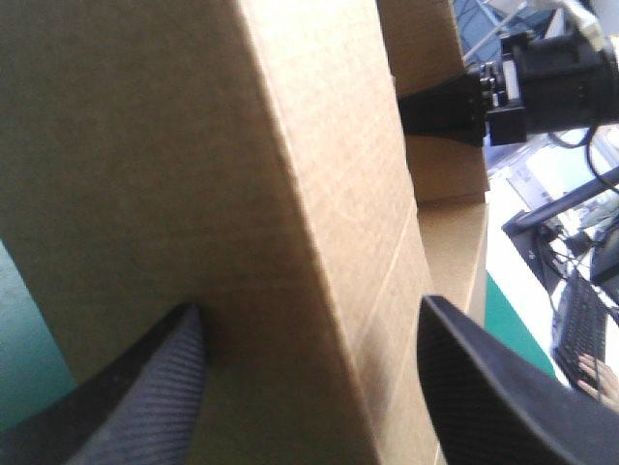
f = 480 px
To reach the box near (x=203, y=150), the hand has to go left.
